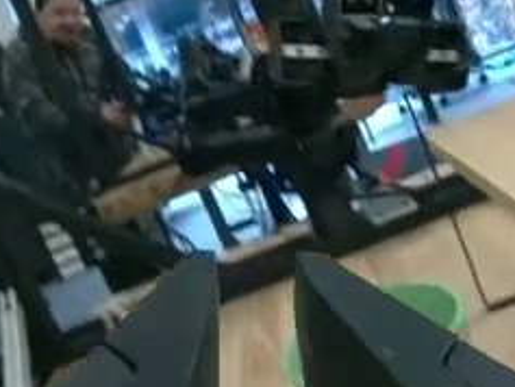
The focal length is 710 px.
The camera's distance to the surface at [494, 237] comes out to 26.5 in.
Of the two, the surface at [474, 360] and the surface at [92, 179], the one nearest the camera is the surface at [474, 360].
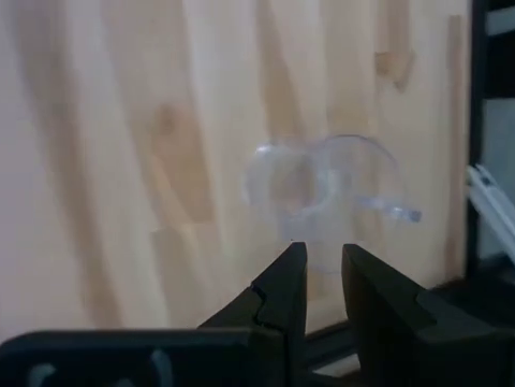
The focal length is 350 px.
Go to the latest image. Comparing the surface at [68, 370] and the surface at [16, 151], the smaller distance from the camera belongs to the surface at [68, 370].
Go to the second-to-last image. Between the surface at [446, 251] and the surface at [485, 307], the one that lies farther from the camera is the surface at [446, 251].
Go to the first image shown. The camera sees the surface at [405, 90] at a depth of 24.4 in.
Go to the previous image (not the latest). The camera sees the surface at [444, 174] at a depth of 33.1 in.
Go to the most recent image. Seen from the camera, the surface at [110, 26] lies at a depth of 7.7 in.
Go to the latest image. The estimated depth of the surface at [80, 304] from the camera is 8.5 in.
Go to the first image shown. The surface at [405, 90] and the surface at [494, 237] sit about 6.6 in from each other.
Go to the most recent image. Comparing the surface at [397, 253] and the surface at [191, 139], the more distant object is the surface at [397, 253].
